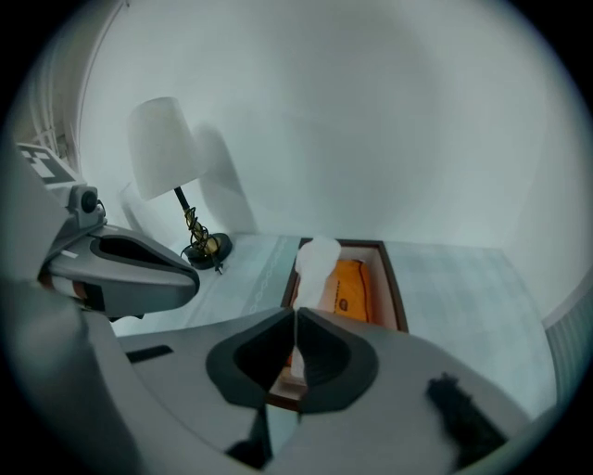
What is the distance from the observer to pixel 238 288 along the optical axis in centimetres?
26.9

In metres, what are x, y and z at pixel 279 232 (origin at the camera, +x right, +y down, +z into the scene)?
(-0.050, -0.011, 0.386)

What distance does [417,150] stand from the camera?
0.186 m

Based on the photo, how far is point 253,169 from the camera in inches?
11.47

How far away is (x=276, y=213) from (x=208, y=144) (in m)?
0.249

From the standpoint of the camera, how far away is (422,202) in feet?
0.772

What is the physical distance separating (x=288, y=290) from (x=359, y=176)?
0.243m

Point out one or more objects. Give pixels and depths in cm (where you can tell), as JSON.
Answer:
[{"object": "lamp", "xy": [165, 148]}, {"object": "tissue box", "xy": [397, 292], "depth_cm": 14.1}, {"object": "table", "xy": [463, 278]}]

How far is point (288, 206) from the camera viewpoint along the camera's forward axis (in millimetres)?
330

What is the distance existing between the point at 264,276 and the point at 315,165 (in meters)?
0.252

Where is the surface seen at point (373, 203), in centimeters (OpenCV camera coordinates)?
(16.3, -7.0, 27.3)

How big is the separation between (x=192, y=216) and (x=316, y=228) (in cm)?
30.6

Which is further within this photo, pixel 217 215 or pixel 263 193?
pixel 217 215

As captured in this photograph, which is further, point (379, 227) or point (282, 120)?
point (379, 227)

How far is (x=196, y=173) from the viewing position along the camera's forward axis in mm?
222

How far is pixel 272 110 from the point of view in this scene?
210 mm

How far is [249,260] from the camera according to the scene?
33.3 centimetres

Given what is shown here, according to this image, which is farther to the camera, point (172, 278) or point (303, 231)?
point (303, 231)
